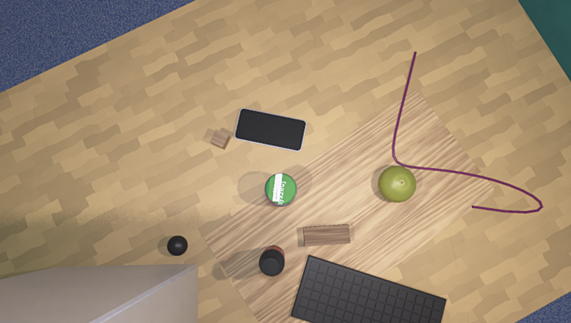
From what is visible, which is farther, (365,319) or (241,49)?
(241,49)

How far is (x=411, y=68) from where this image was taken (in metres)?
0.880

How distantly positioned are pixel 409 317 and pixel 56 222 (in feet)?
2.560

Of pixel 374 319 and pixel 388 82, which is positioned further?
pixel 388 82

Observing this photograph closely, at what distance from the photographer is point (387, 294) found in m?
0.803

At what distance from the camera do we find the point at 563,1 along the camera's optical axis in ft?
2.645

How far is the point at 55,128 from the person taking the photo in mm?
867

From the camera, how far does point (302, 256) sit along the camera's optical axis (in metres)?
0.827

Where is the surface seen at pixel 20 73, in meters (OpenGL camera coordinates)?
(-1.249, 0.415, -1.804)

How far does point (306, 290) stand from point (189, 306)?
9.28 inches

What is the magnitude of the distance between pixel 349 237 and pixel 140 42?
25.59 inches

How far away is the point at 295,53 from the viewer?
89.2cm

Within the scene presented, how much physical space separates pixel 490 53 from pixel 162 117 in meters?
0.768

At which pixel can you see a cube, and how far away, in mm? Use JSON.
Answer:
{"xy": [220, 139], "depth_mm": 833}

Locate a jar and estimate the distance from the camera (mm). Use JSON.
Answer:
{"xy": [280, 189], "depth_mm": 746}

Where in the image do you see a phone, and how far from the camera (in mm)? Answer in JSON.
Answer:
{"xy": [270, 129], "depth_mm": 859}

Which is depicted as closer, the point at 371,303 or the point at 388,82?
the point at 371,303

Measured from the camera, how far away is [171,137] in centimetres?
86.4

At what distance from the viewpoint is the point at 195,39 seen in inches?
35.29

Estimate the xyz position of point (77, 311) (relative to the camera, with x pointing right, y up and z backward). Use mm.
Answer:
(-227, -164, -419)
